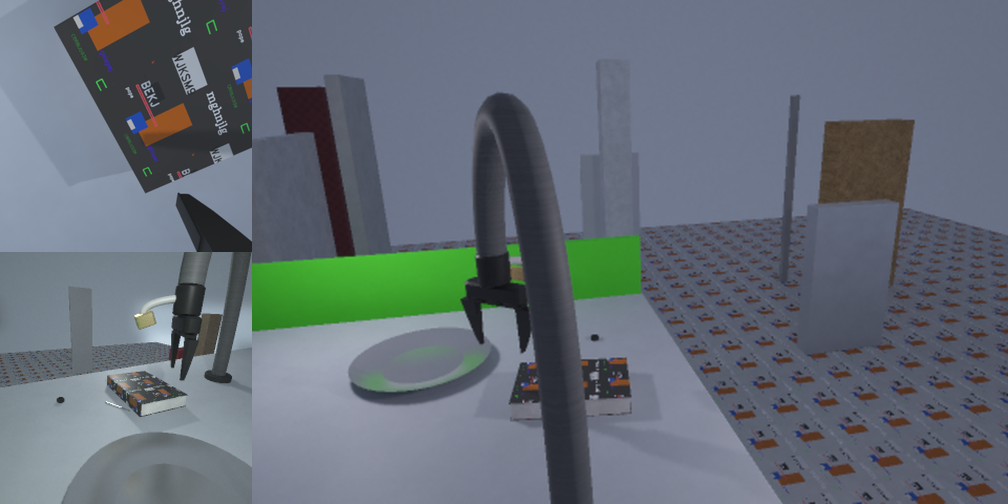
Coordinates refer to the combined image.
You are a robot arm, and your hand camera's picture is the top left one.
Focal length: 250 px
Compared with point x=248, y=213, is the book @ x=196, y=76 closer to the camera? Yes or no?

yes

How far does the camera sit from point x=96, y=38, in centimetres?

14.9 centimetres

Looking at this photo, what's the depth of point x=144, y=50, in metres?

0.155 metres

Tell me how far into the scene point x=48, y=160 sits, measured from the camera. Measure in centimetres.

21.1 centimetres

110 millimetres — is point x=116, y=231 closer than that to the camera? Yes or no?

no

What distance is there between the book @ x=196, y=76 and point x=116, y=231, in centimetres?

16.8 centimetres

